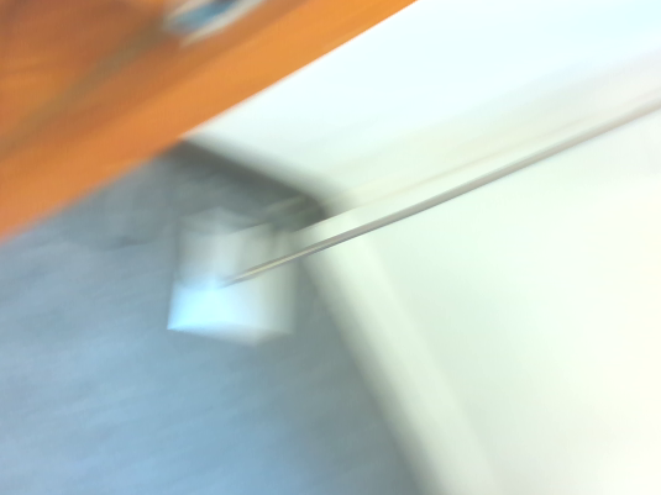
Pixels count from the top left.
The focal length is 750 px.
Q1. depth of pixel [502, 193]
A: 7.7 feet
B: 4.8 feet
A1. B

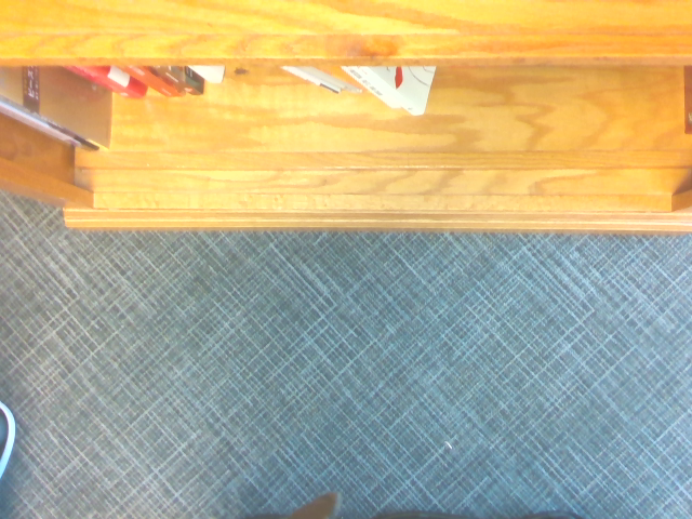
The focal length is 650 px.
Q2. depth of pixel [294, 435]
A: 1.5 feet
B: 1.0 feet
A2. A

